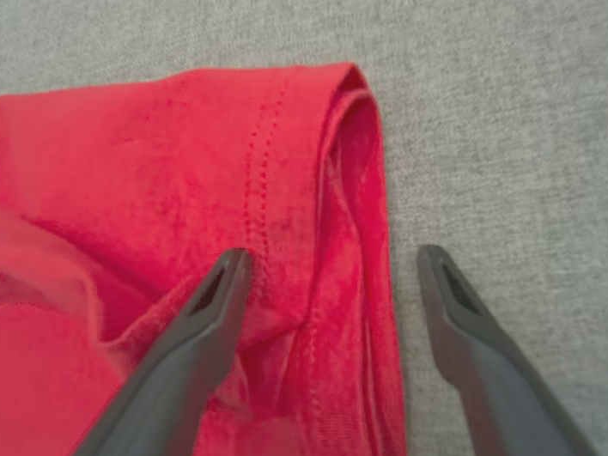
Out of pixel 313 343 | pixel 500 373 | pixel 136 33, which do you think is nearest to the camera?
pixel 500 373

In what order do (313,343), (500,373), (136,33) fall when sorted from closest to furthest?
(500,373)
(313,343)
(136,33)

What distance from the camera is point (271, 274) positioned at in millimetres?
98

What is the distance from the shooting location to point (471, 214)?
94mm

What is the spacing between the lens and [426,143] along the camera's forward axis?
0.102 meters

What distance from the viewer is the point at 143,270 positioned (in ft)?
0.359

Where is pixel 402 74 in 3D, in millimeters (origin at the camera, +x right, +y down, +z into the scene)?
(26, -40, 109)

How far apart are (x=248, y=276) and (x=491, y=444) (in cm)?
5.7

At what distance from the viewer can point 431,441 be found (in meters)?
0.088

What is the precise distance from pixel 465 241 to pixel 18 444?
0.133 meters

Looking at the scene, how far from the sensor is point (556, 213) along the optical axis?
3.49 inches

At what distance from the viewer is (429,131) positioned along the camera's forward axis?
4.02 inches

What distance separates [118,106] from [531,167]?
10.4 centimetres

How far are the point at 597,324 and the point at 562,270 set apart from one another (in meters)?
0.012

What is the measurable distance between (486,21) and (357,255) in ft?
0.226

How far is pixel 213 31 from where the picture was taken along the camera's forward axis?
5.29 inches

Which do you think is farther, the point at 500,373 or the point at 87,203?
the point at 87,203

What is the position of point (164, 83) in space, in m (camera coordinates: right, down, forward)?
(-0.036, -0.038, 0.111)

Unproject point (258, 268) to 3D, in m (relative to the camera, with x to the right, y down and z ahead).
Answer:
(-0.010, 0.009, 0.098)

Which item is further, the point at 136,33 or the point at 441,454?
the point at 136,33

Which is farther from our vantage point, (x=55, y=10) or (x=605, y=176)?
(x=55, y=10)

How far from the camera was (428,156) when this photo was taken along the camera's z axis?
0.330ft
